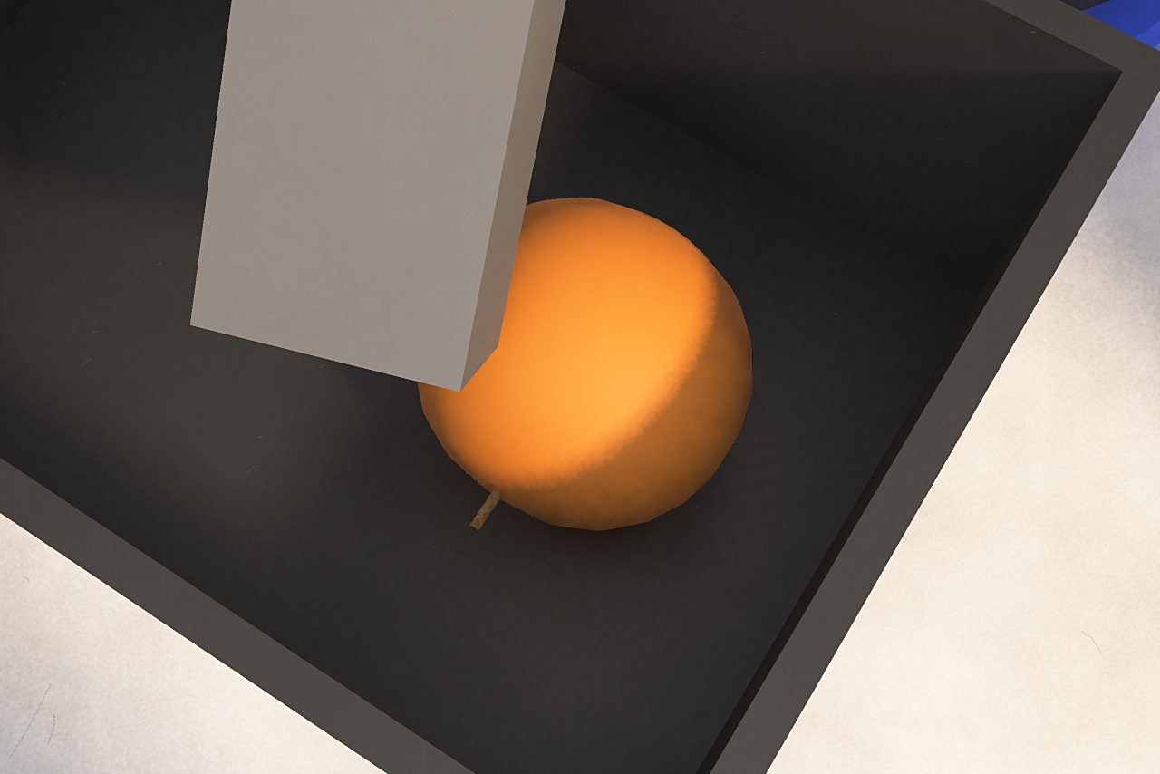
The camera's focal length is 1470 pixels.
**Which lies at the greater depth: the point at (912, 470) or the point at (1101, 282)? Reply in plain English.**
Of the point at (912, 470) and the point at (1101, 282), the more distant from the viewpoint is the point at (1101, 282).

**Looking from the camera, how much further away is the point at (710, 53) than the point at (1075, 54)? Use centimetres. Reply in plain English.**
The camera's distance to the point at (710, 53) is greater than its distance to the point at (1075, 54) by 7.9 centimetres.

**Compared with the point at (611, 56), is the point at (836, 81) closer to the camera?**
Yes

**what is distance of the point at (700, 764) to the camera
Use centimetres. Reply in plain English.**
The scene depth at the point at (700, 764) is 36.5 centimetres.

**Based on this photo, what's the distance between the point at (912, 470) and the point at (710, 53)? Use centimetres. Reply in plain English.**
The segment joining the point at (912, 470) and the point at (710, 53) has a length of 15.2 centimetres.

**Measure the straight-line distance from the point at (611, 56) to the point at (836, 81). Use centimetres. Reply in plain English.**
distance from the point at (611, 56) to the point at (836, 81) is roughly 7.8 centimetres

